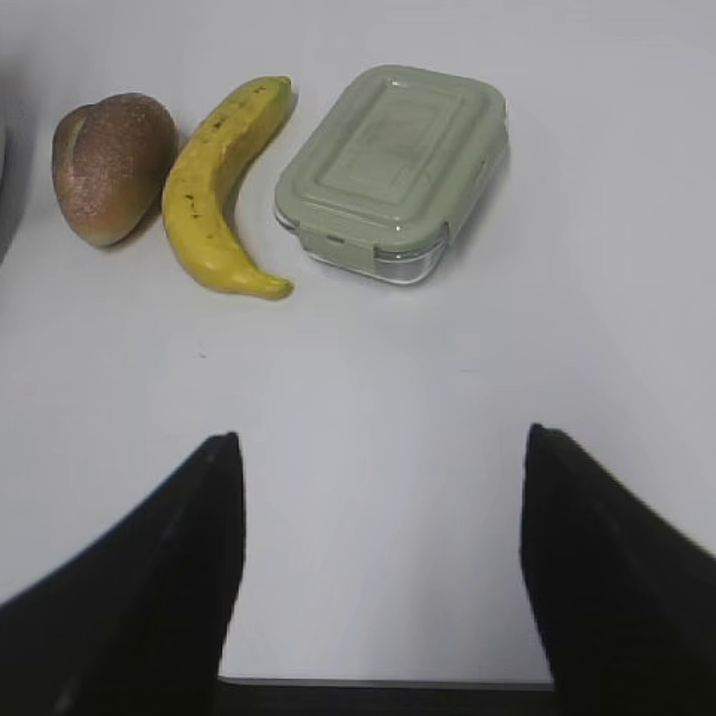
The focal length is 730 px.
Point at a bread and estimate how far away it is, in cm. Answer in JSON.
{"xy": [111, 164], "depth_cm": 44.6}
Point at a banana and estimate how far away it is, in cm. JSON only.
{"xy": [224, 187], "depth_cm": 47.4}
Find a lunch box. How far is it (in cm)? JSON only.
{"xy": [394, 167], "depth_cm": 41.2}
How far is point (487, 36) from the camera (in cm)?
57.7
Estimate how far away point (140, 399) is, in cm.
41.3
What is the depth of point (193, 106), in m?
0.557
